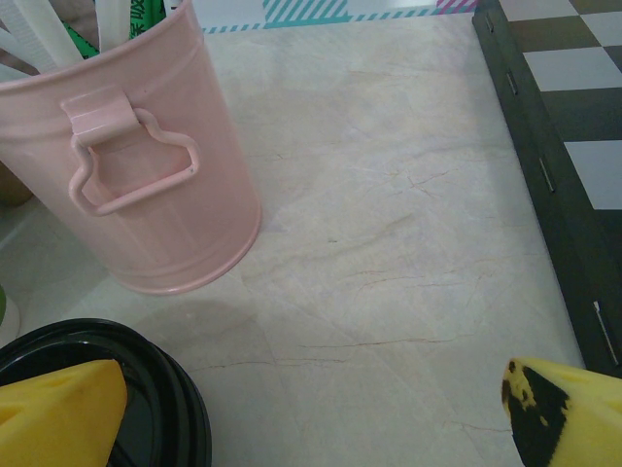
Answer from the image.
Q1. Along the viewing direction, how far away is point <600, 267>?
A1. Roughly 135 mm from the viewpoint.

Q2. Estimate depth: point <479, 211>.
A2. That's 200 mm.

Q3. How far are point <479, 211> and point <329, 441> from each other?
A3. 134 mm

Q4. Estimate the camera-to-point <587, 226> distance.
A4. The camera is 144 mm from point <587, 226>.

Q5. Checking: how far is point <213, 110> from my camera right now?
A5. Approximately 152 mm.

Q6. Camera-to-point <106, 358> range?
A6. 131 mm, roughly.

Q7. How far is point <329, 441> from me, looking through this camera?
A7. That's 142 mm.

